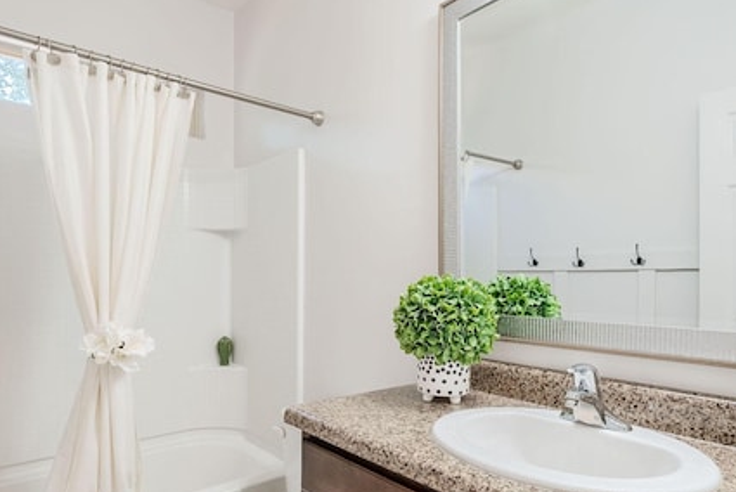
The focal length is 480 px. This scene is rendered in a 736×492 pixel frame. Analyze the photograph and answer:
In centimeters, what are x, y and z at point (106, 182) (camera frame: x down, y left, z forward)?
(-21, 91, 169)

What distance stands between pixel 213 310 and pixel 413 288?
1.78 metres

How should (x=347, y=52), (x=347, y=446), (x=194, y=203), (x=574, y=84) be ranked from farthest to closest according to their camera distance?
1. (x=194, y=203)
2. (x=347, y=52)
3. (x=574, y=84)
4. (x=347, y=446)

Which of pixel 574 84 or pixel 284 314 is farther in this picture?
pixel 284 314

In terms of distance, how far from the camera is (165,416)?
243 cm

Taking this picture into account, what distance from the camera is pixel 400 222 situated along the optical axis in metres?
1.68

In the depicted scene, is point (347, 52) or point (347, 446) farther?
point (347, 52)

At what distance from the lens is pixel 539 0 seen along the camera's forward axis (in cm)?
131

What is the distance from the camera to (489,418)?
3.47 ft

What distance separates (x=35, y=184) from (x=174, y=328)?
0.93m

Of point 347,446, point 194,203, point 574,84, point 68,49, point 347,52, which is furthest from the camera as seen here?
point 194,203

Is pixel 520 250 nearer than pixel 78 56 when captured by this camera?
Yes

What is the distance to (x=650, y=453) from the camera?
0.85 metres

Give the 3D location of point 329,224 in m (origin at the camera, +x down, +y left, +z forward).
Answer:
(-0.08, 0.16, 2.02)

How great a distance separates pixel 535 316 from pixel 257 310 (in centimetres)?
160

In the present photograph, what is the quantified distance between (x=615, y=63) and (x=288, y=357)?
5.63ft

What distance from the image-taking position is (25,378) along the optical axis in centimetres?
211

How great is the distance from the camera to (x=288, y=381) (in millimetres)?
2198

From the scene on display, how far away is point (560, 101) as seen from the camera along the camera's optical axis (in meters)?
1.27

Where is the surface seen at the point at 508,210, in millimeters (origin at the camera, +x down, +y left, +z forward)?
(-96, -399, 1358)

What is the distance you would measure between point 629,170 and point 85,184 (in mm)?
1689

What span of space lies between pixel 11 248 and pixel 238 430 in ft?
4.55

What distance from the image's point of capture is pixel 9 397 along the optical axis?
6.78ft
